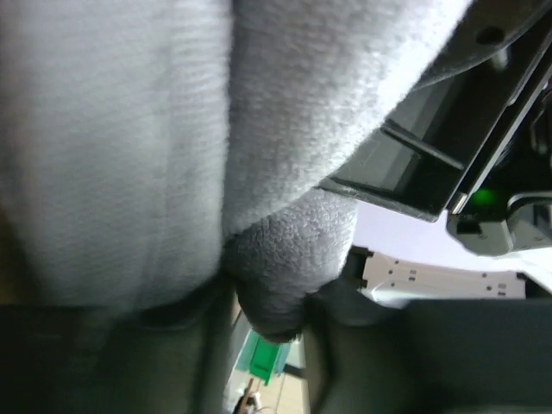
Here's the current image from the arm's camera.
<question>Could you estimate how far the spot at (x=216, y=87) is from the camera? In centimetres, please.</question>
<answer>6.1</answer>
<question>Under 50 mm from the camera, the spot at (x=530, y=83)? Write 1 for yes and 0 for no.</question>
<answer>0</answer>
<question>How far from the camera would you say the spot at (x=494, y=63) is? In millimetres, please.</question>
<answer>118</answer>
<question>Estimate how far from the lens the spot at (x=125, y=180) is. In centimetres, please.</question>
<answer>6.0</answer>
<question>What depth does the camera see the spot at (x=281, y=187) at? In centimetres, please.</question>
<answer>7.2</answer>
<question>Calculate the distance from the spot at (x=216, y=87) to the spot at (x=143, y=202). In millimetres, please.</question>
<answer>25</answer>
